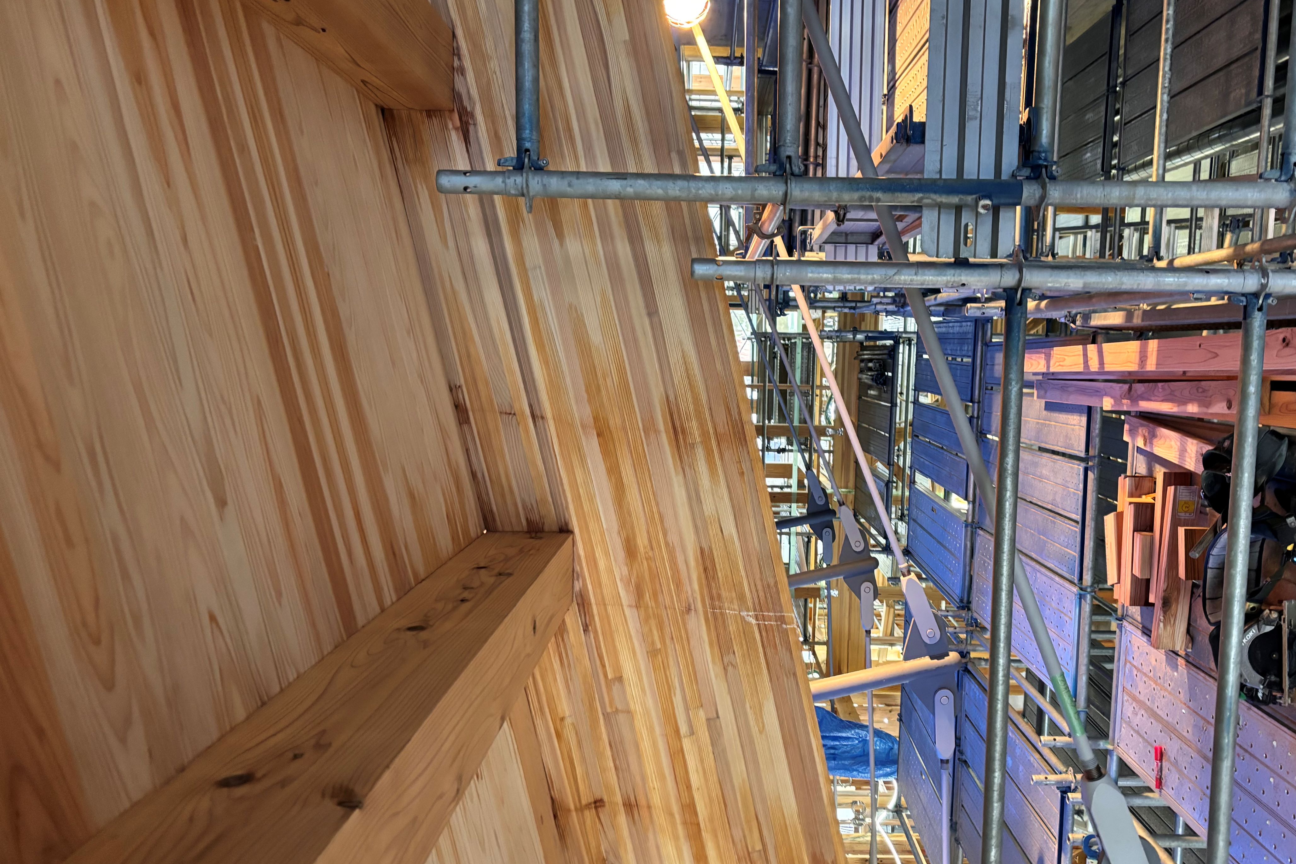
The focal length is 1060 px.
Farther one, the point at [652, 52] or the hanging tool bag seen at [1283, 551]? The hanging tool bag seen at [1283, 551]
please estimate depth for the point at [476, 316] Approximately 4.5 ft
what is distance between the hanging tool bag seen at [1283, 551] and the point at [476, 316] Approximately 6.5 ft
